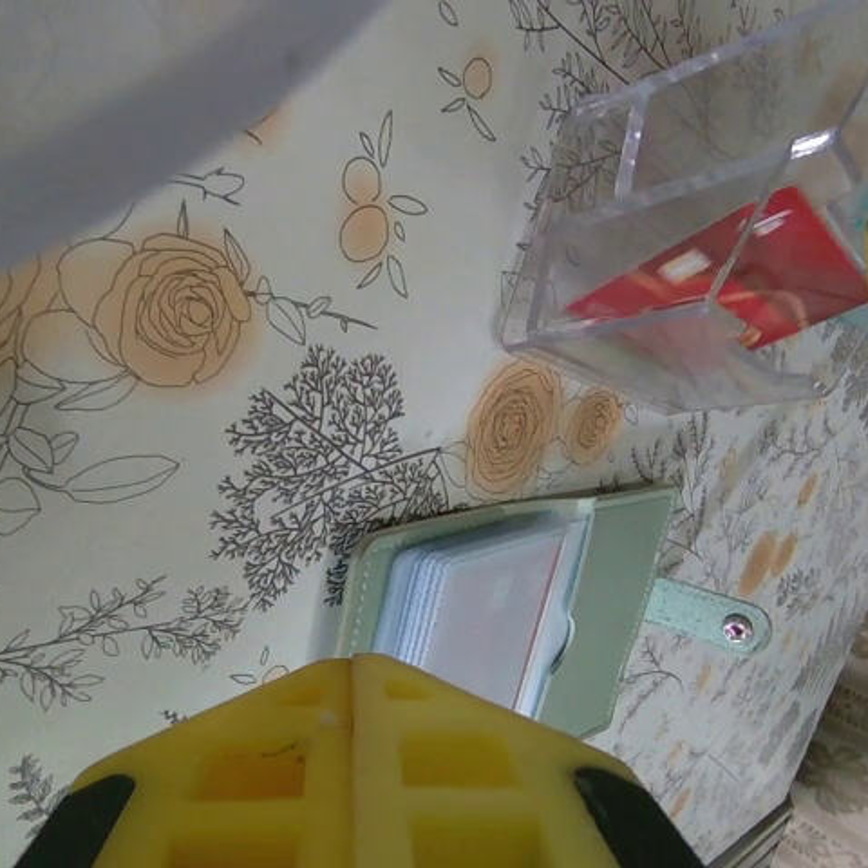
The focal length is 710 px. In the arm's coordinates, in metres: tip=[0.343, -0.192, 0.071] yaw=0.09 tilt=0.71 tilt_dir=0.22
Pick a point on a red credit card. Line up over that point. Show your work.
Red credit card: pixel (794, 279)
Spot straight below the gripper: (162, 539)
Error right in the image ≈ 0.147 m
Error up in the image ≈ 0.038 m
Image right, in the arm's axes = (cos(yaw), sin(yaw)) = (cos(0.09), sin(0.09)) = (0.996, 0.090)
Image up, in the arm's axes = (-sin(yaw), cos(yaw)) = (-0.090, 0.996)
Move = error right × image right + error up × image up = 0.147 × (0.996, 0.090) + 0.038 × (-0.090, 0.996) = (0.143, 0.051) m
Target = tip + move = (0.343, -0.192) + (0.143, 0.051) = (0.486, -0.141) m
Distance to move = √(0.143² + 0.051²) = 0.152 m
Lined up to begin with (within 0.02 m)? 0.152 ≥ 0.02, so no
